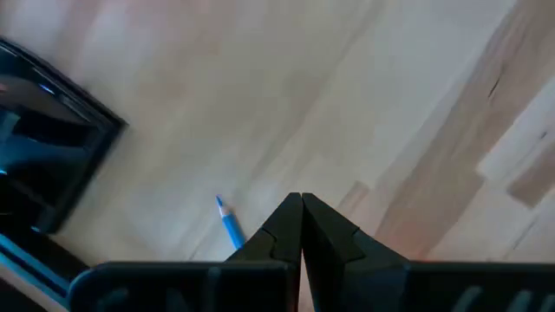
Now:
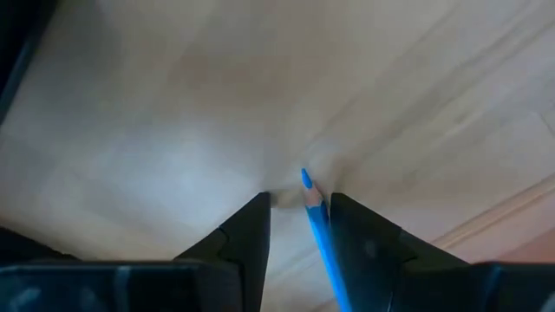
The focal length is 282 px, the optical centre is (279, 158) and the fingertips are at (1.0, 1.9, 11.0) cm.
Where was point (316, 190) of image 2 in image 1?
[226, 206]
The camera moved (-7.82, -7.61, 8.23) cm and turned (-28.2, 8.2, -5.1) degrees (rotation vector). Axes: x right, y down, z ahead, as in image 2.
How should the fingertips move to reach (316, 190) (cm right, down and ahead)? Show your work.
In image 1: (226, 206)
Lens distortion: small
Without the rotation = (226, 206) rotated by (28.2, -8.2, 5.1) degrees = (181, 55)
Parallax in x = 181 - 316 = -135 px
Pixels from centre = 181 - 279 = -98 px
Depth = (focal length * move right - pixels from centre * move ahead) / parallax = (282 * (-7.82) - (-98) * 8.23) / (-135) = (-2205.24 - (-806.54)) / (-135) = -1398.7 / (-135) = 10.4 cm
Right of the camera = (x - centre x) * depth / focal length = (316 - 279) * 10.4 / 282 = 1.4 cm
Down from the camera = (y - centre y) * depth / focal length = (190 - 158) * 10.4 / 282 = 1.2 cm
Offset = (right, down, depth) - fingertips = (1.4, 1.2, 10.4) - (1.0, 1.9, 11.0) = (0.4, -0.7, -0.6) cm
Between the fingers? yes
